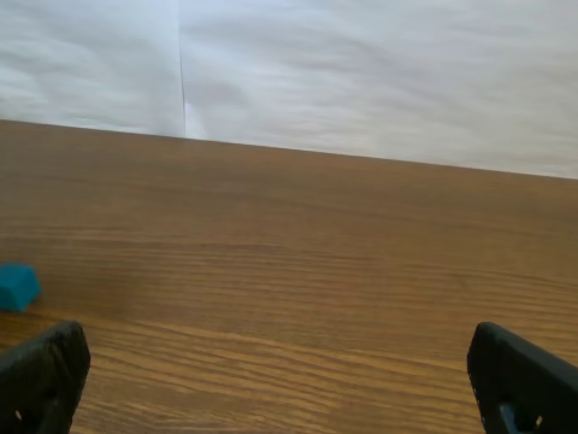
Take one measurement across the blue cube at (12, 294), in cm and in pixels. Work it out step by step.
True size ≈ 4.0 cm
Endpoints: (12, 263), (12, 311)
Size in the image = 311 - 263 = 48 px
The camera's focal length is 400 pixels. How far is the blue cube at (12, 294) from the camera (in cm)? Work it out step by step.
Depth = focal length × true size / size in the image = 400 × 4.0 / 48 = 33.3 cm
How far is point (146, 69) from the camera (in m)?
0.599
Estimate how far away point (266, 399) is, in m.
0.267
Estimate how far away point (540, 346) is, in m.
0.319
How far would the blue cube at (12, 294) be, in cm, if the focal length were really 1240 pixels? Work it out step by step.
Depth = focal length × true size / size in the image = 1240 × 4.0 / 48 = 103.3 cm
